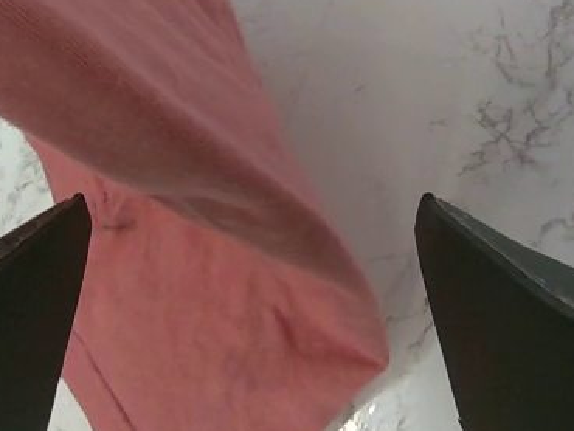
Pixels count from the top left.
The left/right displacement of the pink cloth at (202, 318) relative to the tool tip is 0.9 inches left.
Only counting the approach direction, the pink cloth at (202, 318) is forward of the fingertip plane by 0.9 inches.
